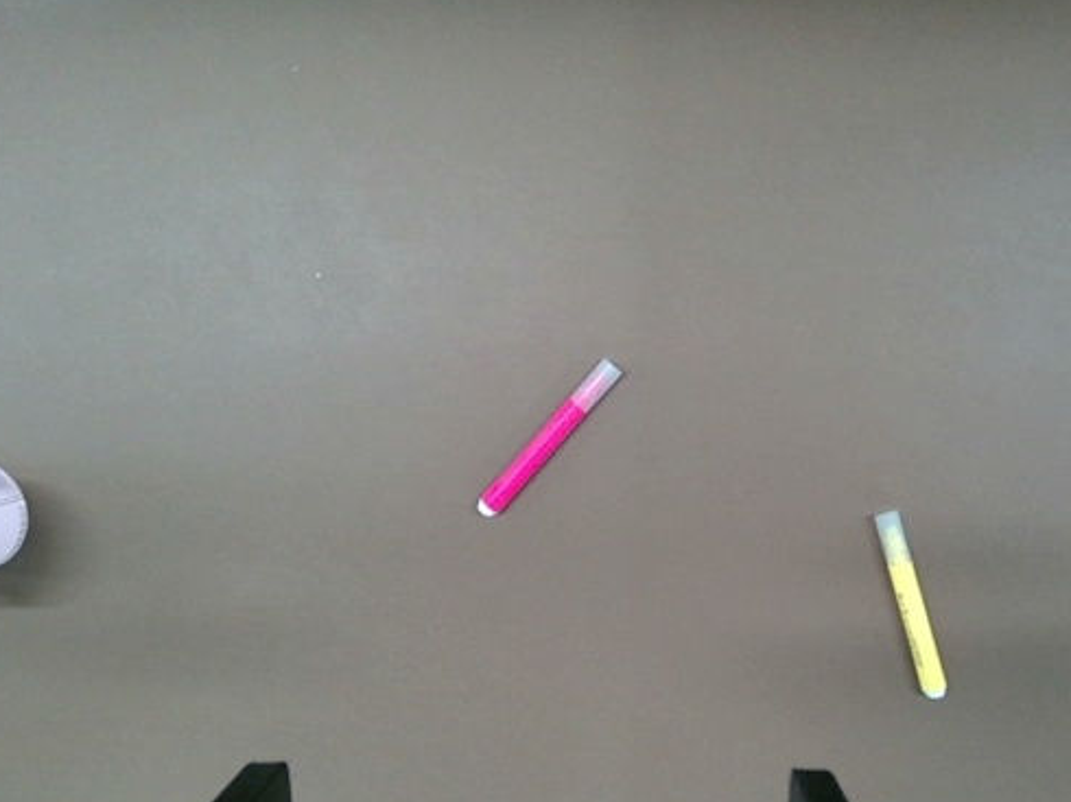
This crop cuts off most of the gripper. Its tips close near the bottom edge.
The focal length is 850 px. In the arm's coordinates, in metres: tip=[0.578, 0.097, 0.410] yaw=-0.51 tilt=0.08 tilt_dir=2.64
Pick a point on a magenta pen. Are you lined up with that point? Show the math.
Magenta pen: at (602, 379)
Spot straight below the gripper: (633, 496)
Gap right in the image ≈ -0.020 m
Gap up in the image ≈ 0.079 m
Image right, in the arm's axes = (cos(yaw), sin(yaw)) = (cos(-0.51), sin(-0.51)) = (0.873, -0.488)
Image up, in the arm's axes = (-sin(yaw), cos(yaw)) = (0.488, 0.873)
Move = gap right × image right + gap up × image up = -0.020 × (0.873, -0.488) + 0.079 × (0.488, 0.873) = (0.021, 0.079) m
Target = tip + move = (0.578, 0.097) + (0.021, 0.079) = (0.599, 0.176) m
Length of the move = √(0.021² + 0.079²) = 0.082 m
Lined up (within 0.02 m)? 0.082 ≥ 0.02, so no
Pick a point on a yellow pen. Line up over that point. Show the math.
Yellow pen: at (888, 521)
Spot straight below the gripper: (633, 496)
Gap right in the image ≈ 0.170 m
Gap up in the image ≈ -0.016 m
Image right, in the arm's axes = (cos(yaw), sin(yaw)) = (cos(-0.51), sin(-0.51)) = (0.873, -0.488)
Image up, in the arm's axes = (-sin(yaw), cos(yaw)) = (0.488, 0.873)
Move = gap right × image right + gap up × image up = 0.170 × (0.873, -0.488) + (-0.016) × (0.488, 0.873) = (0.141, -0.097) m
Target = tip + move = (0.578, 0.097) + (0.141, -0.097) = (0.719, 0.000) m
Length of the move = √(0.141² + (-0.097)²) = 0.171 m
Lined up already (within 0.02 m)? 0.171 ≥ 0.02, so no
